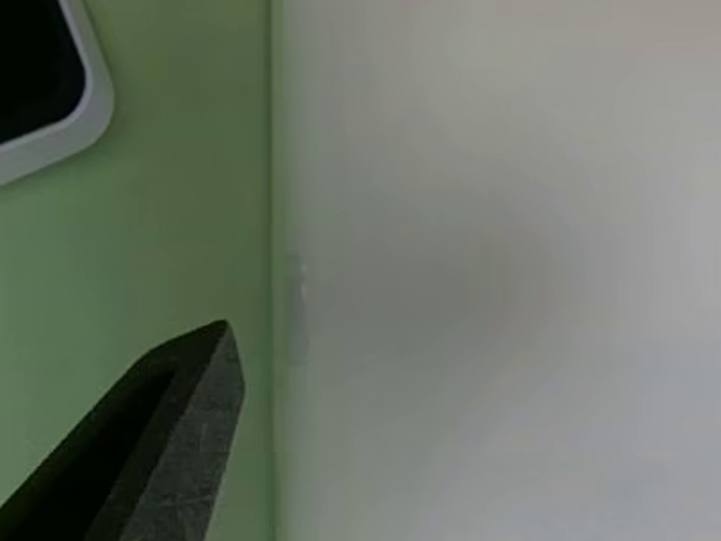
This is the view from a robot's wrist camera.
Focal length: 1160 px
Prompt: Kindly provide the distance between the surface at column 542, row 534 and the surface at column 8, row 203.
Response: The 3D distance between the surface at column 542, row 534 and the surface at column 8, row 203 comes to 7.0 inches.

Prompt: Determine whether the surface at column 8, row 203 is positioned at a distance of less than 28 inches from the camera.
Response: Yes.

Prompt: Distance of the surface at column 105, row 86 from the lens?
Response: Measured from the camera, the surface at column 105, row 86 is 13.6 inches away.

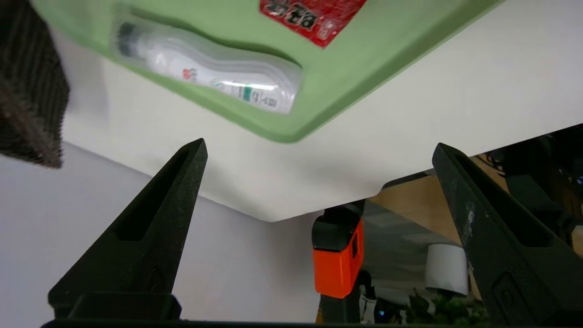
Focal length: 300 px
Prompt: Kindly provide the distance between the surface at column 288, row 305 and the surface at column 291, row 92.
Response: The 3D distance between the surface at column 288, row 305 and the surface at column 291, row 92 comes to 26.3 inches.

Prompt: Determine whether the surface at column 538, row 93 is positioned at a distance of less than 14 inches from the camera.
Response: Yes.

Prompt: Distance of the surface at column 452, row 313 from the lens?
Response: Measured from the camera, the surface at column 452, row 313 is 110.9 inches away.

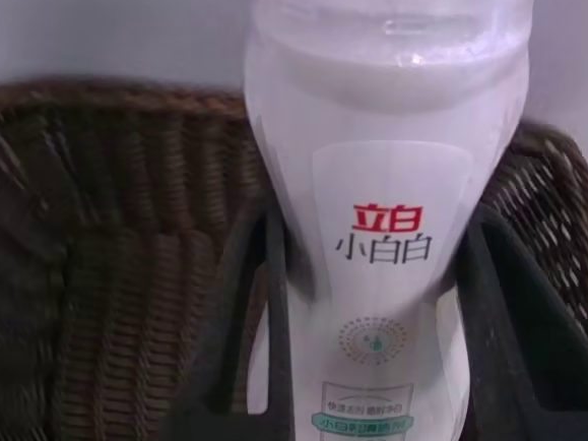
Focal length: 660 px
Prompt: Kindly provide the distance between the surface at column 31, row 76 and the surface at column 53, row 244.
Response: The 3D distance between the surface at column 31, row 76 and the surface at column 53, row 244 comes to 3.5 inches.

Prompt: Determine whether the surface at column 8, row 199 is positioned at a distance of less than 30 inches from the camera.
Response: Yes.

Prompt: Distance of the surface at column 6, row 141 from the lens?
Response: Measured from the camera, the surface at column 6, row 141 is 12.0 inches away.

